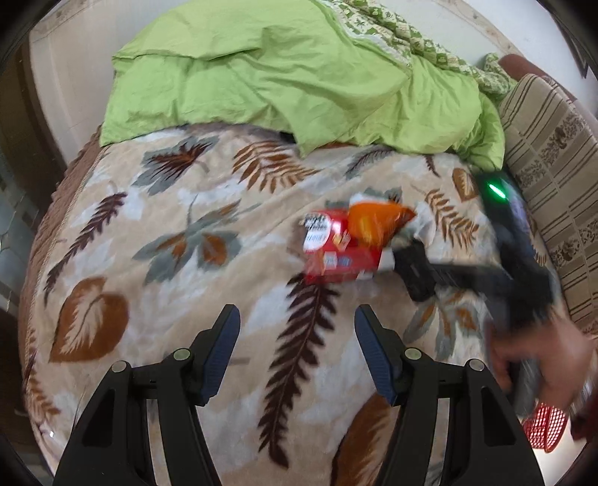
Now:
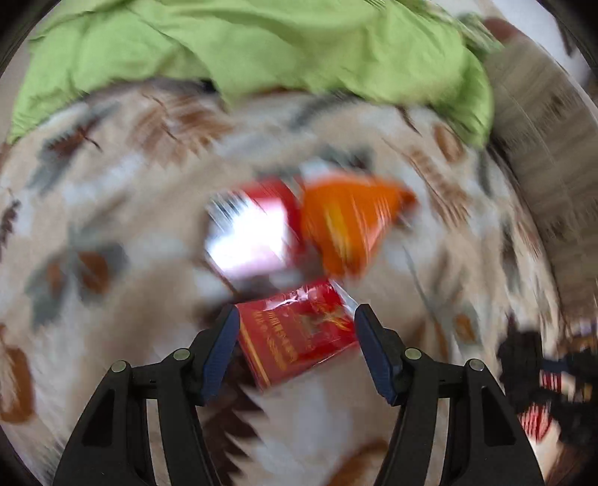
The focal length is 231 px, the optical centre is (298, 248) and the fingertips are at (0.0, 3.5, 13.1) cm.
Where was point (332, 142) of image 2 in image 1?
[372, 185]
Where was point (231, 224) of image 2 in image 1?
[319, 232]
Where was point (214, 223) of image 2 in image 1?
[308, 228]
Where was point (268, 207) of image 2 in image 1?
[338, 222]
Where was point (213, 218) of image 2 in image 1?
[308, 225]
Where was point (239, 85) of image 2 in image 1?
[310, 139]
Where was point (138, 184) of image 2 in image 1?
[243, 199]
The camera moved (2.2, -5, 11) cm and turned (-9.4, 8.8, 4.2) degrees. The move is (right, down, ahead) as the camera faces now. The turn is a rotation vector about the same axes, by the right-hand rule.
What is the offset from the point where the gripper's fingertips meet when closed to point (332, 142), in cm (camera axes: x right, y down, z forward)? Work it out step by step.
In image 1: (372, 185)
Lens distortion: small
Corrected for the turn = (372, 185) rotated by (9.4, -8.8, -4.2) degrees = (331, 141)
Disparity in x = 331 - 332 = -1 px, too small to triangulate
Estimated depth ≈ 25.2 cm
Right of the camera ≈ 4.1 cm
Down from the camera ≈ -12.7 cm
Offset = (right, down, depth) - fingertips = (4.1, -12.7, 25.2) - (0.0, 3.5, 13.1) = (4.1, -16.2, 12.1) cm
Between the fingers? no
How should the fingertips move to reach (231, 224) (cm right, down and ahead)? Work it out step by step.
In image 1: (319, 232)
Lens distortion: too large to triangulate
Estimated depth ≈ 14.3 cm
Right of the camera ≈ -4.3 cm
Down from the camera ≈ -1.6 cm
Offset = (right, down, depth) - fingertips = (-4.3, -1.6, 14.3) - (0.0, 3.5, 13.1) = (-4.3, -5.1, 1.2) cm
Between the fingers? no
